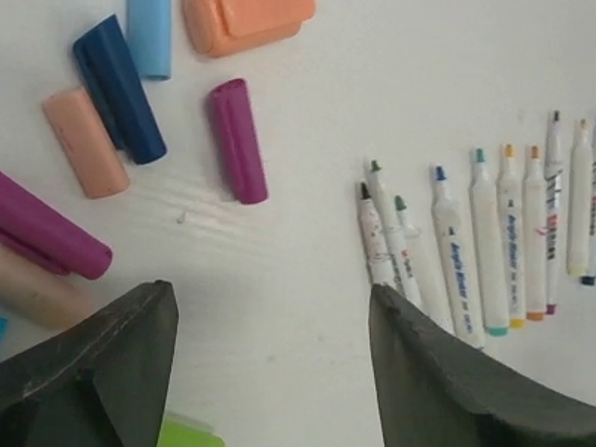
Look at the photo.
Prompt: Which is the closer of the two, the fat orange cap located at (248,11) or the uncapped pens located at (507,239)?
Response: the fat orange cap

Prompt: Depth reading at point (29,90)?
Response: approx. 15.5 cm

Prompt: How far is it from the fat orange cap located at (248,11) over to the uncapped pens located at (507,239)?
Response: approx. 22.7 cm

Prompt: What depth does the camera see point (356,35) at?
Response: approx. 24.5 cm

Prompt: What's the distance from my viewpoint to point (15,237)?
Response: approx. 15.0 cm

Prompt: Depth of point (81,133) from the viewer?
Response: approx. 15.8 cm

